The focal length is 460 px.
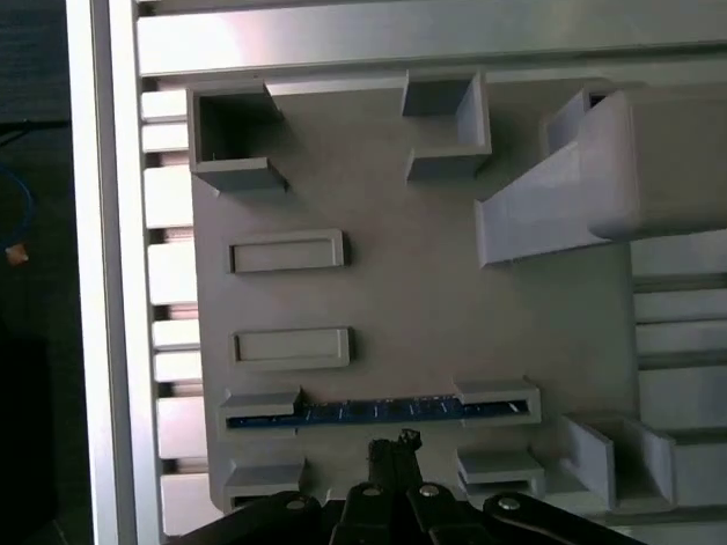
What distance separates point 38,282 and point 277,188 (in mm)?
1097

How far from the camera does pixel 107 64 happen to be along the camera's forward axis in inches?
9.46

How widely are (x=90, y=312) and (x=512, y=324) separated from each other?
0.214 meters

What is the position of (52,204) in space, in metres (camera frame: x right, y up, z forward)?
(-0.726, 0.159, 1.062)

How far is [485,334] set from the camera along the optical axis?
0.744ft

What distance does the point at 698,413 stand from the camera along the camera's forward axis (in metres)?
0.231

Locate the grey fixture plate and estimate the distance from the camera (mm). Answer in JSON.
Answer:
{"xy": [389, 285], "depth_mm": 227}

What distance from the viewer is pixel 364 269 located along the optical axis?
22.7 cm

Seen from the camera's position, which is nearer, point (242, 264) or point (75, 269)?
point (242, 264)

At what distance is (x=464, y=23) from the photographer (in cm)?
23.5

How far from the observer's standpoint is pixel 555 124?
217 mm

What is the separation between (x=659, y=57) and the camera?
236 mm

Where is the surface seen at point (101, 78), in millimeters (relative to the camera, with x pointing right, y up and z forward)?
(-137, 102, 239)

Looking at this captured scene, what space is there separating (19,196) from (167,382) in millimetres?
1114

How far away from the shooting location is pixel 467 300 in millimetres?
227

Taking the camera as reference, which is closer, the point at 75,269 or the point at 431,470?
the point at 431,470

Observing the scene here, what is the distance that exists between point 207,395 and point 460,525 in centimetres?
16.5

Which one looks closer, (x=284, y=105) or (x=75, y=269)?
(x=284, y=105)
